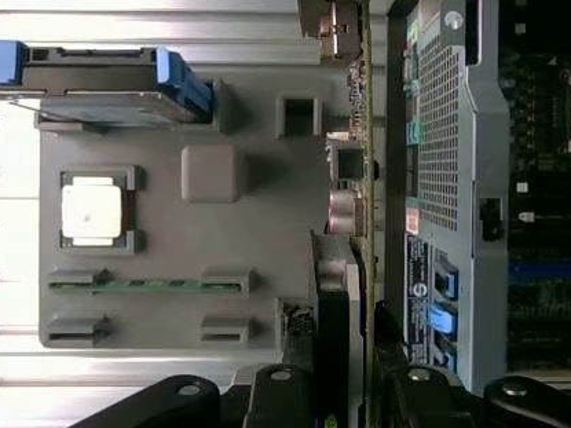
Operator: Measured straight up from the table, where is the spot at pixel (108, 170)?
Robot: The spot at pixel (108, 170) is 0.016 m above the table.
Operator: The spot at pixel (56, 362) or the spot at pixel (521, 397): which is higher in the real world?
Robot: Of the spot at pixel (56, 362) and the spot at pixel (521, 397), the spot at pixel (521, 397) is higher.
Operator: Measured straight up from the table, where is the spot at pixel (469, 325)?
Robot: Relative to the table, the height of the spot at pixel (469, 325) is 0.162 m.
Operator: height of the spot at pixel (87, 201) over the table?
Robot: Measured up from the table, the spot at pixel (87, 201) is at 0.022 m.
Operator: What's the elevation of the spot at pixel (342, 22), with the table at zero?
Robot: The spot at pixel (342, 22) is 0.270 m above the table.
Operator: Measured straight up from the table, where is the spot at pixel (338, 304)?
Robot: Relative to the table, the height of the spot at pixel (338, 304) is 0.279 m.
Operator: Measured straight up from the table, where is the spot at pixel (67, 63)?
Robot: Relative to the table, the height of the spot at pixel (67, 63) is 0.155 m.
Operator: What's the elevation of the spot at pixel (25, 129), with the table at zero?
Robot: Measured up from the table, the spot at pixel (25, 129) is at 0.000 m.
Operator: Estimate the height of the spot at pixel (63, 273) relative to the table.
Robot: Relative to the table, the height of the spot at pixel (63, 273) is 0.022 m.
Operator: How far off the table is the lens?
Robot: The lens's height over the table is 0.413 m.
